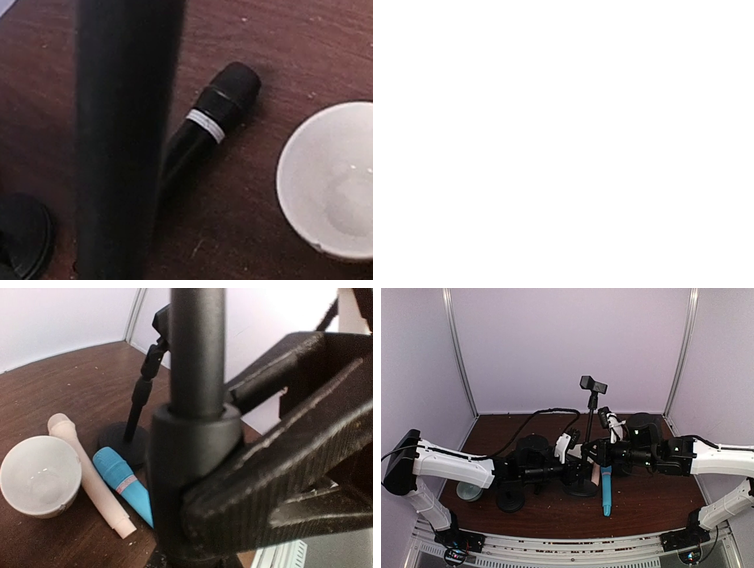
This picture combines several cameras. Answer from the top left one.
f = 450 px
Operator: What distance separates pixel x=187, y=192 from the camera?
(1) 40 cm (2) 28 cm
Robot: (1)
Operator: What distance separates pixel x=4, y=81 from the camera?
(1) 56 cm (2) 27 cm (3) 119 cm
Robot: (1)
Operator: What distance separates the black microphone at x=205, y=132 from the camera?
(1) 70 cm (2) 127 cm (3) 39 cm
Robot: (3)
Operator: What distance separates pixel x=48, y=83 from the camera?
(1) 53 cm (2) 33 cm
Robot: (1)
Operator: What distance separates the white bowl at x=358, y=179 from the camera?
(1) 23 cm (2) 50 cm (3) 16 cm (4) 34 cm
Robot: (4)
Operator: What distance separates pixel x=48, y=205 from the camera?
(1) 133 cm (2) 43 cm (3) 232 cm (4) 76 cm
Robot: (2)
